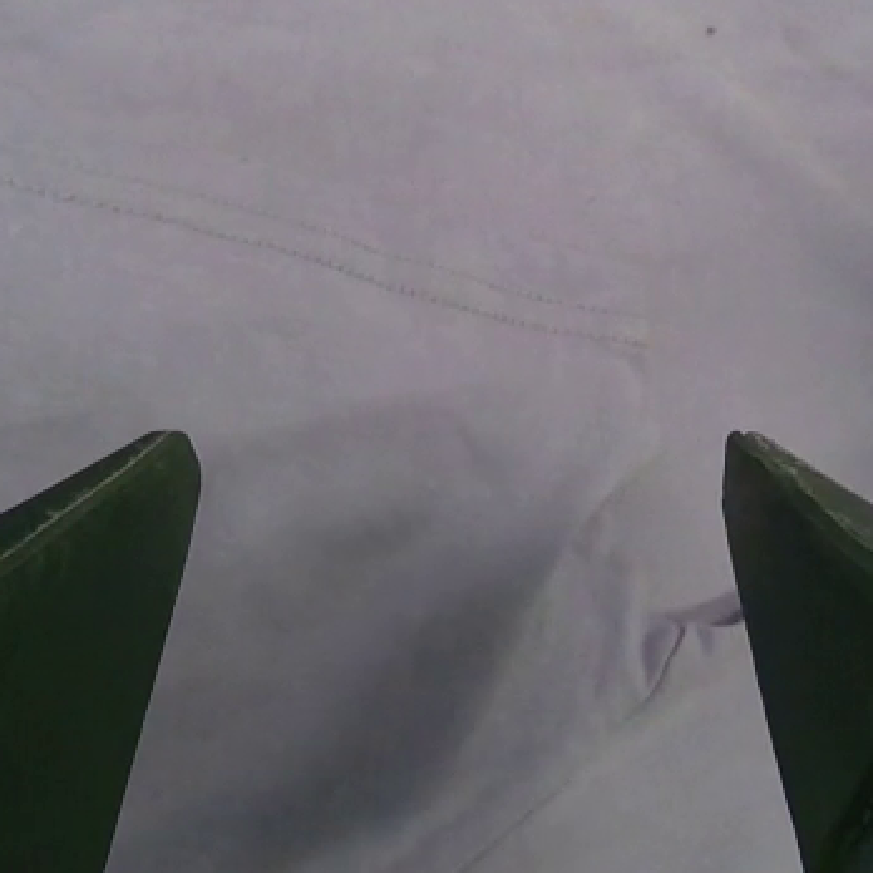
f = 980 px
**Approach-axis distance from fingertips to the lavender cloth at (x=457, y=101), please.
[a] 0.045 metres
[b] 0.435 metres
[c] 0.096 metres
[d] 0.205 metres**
c

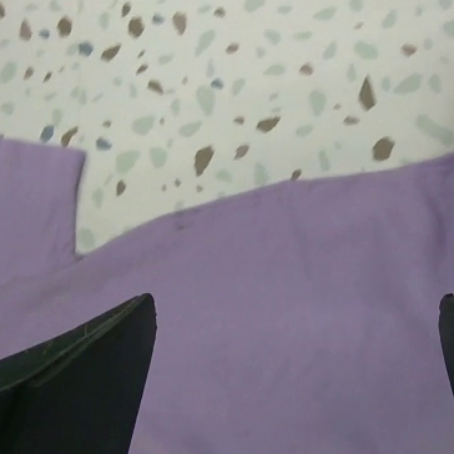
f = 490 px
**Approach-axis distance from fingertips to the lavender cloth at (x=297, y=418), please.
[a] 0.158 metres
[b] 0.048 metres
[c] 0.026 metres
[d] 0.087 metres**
b

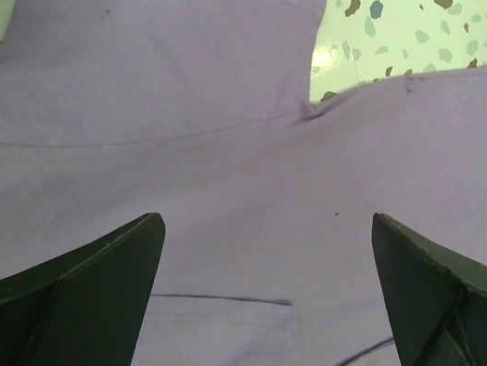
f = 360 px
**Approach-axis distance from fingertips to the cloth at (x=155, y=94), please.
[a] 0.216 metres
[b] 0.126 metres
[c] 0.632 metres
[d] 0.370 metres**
b

